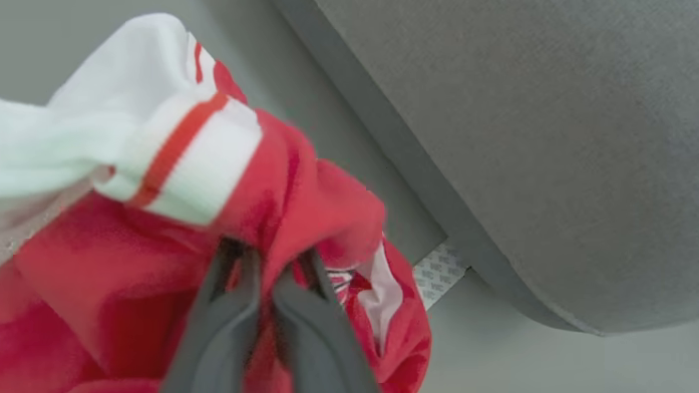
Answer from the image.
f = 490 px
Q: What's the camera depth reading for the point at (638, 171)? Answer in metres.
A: Roughly 0.358 m from the viewpoint.
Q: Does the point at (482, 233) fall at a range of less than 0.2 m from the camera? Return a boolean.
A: false
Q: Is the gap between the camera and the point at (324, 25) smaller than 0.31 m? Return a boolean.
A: false
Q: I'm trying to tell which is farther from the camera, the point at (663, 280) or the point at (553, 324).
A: The point at (553, 324) is farther.
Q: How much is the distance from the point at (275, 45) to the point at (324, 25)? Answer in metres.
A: Roughly 0.112 m in a straight line.
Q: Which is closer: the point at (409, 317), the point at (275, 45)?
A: I'd say the point at (409, 317).
